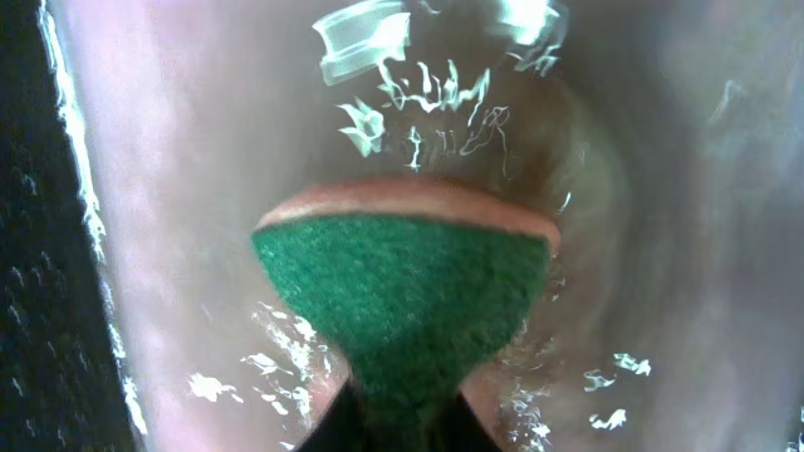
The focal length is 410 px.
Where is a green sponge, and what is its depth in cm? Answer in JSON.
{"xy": [415, 289], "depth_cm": 7.0}
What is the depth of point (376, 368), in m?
0.070
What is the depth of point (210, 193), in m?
0.099
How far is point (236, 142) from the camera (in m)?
0.094
